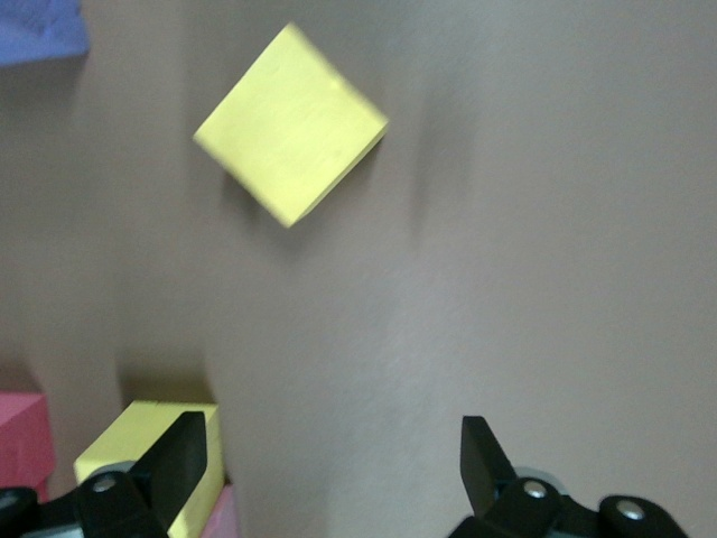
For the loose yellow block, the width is 7cm.
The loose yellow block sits 19cm from the camera.
